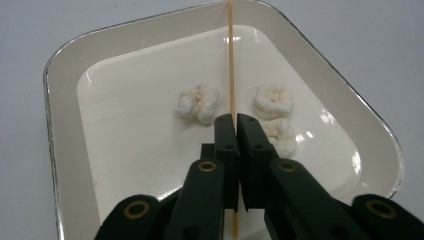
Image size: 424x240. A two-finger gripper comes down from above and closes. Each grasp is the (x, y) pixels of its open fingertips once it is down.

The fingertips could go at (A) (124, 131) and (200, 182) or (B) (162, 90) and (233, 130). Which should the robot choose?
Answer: B

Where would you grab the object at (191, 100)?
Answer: [[160, 104], [236, 109]]

